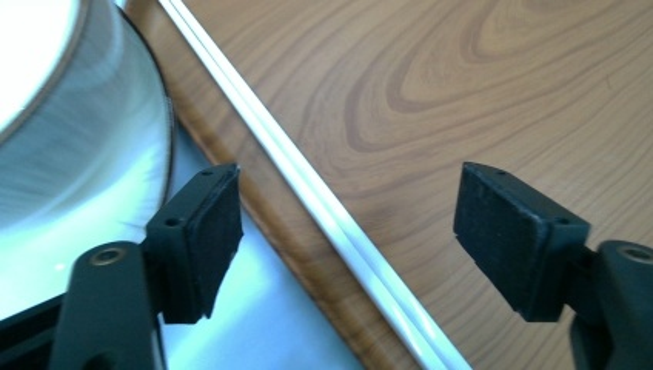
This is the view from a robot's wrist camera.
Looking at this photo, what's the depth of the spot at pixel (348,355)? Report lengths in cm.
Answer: 13.0
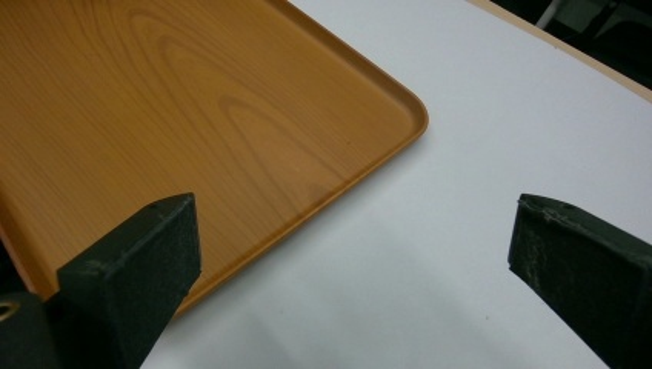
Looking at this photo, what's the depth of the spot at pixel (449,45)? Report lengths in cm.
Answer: 35.2
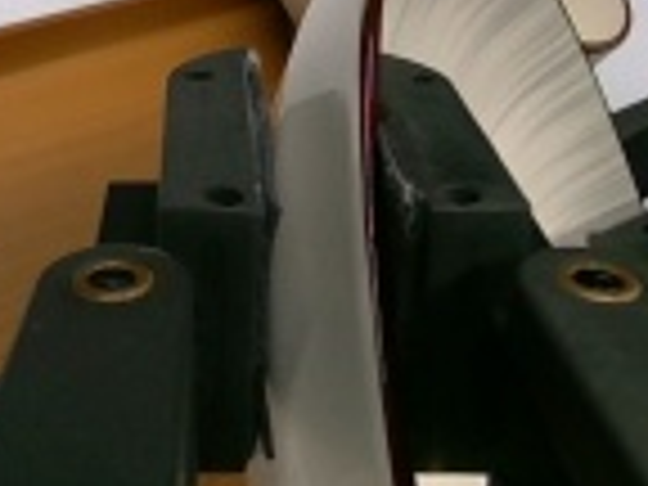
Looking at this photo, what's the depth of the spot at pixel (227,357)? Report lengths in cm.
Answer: 8.5
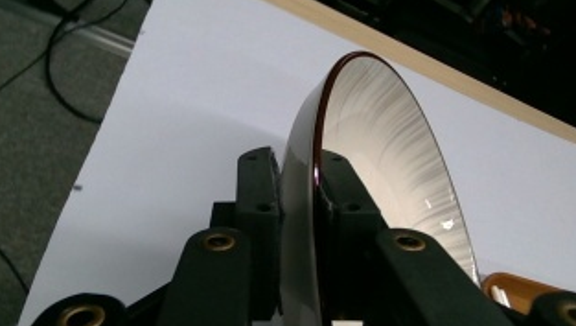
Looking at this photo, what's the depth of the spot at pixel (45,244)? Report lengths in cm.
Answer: 71.9
